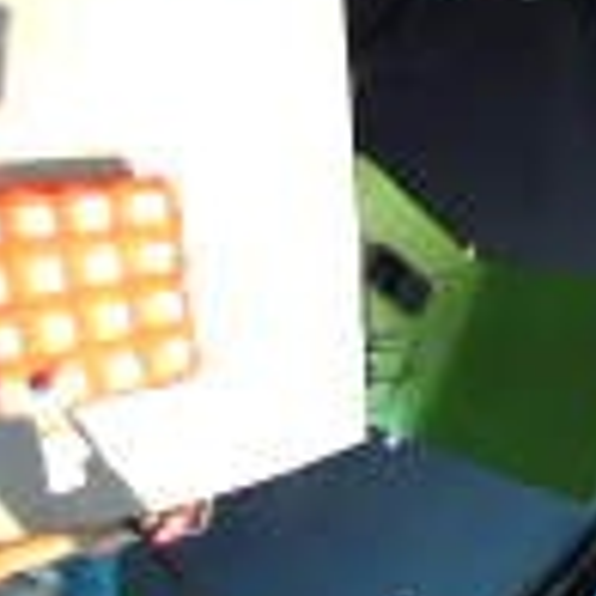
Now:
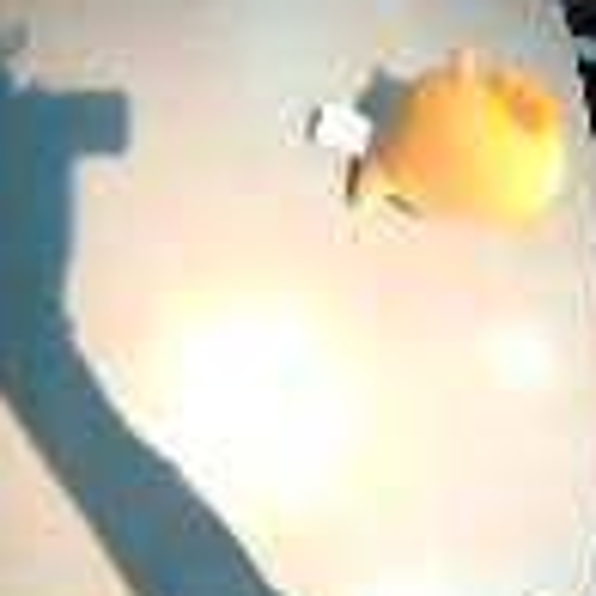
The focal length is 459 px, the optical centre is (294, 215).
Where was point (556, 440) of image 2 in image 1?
[264, 205]
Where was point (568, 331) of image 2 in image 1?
[281, 81]
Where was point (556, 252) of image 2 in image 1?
out of view
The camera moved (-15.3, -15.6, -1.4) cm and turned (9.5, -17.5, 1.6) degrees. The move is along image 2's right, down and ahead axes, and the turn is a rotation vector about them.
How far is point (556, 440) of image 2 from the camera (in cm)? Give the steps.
Match in image 1: (264, 205)
Lens distortion: too large to triangulate
Estimated depth ≈ 35.6 cm
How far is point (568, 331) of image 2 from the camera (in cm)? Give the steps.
Match in image 1: (281, 81)
Lens distortion: too large to triangulate
Estimated depth ≈ 37.8 cm
